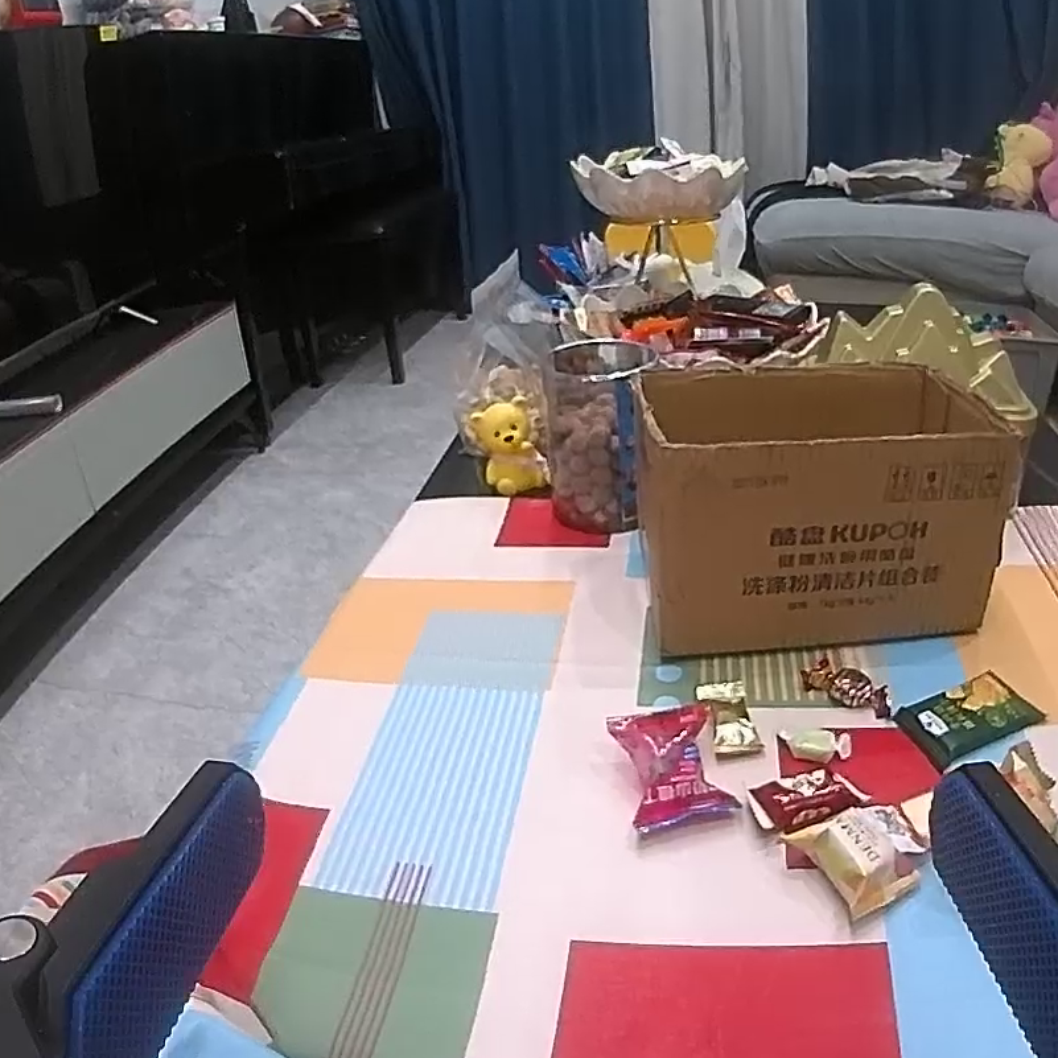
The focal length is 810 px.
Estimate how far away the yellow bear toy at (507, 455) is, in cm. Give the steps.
Actual span: about 8.8 cm
Endpoints: (491, 403), (520, 494)
Span in the image = sqrt((520 - 491)^2 + (494 - 403)^2) = 96 px
Depth = focal length * actual span / span in the image = 810 * 8.8 / 96 = 74.3 cm
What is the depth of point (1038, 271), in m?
1.786
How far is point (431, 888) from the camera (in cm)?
38.2
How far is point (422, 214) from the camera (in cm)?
238.2
